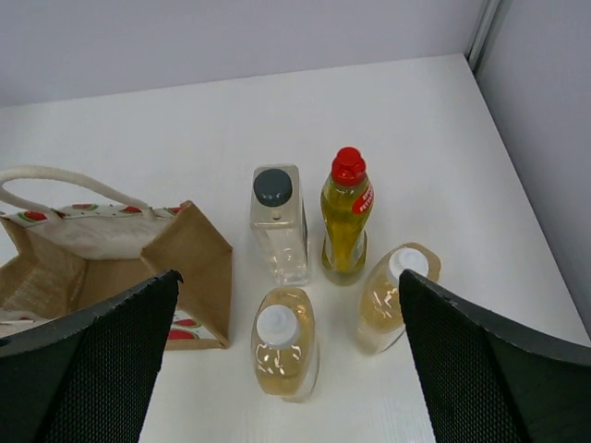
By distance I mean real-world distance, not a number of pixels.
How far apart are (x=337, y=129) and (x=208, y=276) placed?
321 millimetres

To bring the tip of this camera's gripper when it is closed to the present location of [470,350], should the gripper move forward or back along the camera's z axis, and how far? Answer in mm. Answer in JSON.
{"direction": "back", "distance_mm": 61}

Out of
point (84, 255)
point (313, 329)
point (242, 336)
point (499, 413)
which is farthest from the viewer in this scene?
point (84, 255)

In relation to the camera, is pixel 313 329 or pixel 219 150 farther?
pixel 219 150

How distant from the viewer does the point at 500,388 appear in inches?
2.97

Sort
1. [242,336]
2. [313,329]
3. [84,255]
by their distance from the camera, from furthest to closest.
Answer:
[84,255], [242,336], [313,329]

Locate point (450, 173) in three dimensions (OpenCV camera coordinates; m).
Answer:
(0.228, -0.075, 0.531)

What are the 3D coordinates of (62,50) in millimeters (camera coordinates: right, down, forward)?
(-400, -300, 614)

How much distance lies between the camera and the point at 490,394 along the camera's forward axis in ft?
0.260

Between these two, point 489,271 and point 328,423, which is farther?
point 489,271

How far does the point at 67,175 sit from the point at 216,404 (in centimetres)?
28.9

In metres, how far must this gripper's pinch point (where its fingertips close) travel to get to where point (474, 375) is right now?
0.080

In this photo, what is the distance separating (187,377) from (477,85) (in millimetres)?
685

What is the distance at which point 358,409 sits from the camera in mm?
393

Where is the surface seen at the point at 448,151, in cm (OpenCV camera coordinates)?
(23.4, -11.2, 55.1)

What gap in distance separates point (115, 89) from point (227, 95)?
0.223m

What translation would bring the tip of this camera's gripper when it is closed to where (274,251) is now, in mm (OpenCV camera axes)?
(-18, 8, 226)

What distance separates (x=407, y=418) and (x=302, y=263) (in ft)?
0.658

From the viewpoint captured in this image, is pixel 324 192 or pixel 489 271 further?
pixel 489 271

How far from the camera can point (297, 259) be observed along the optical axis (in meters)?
0.394

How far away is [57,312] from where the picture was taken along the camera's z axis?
0.422m

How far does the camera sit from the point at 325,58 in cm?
65.7

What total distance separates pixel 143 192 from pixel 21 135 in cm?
30.9

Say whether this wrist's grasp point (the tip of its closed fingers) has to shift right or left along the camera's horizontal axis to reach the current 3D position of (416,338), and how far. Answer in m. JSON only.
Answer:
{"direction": "right", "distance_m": 0.046}

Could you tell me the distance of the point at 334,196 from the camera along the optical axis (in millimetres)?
334

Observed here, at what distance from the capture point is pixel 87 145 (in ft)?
2.090

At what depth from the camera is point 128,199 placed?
33.4 centimetres
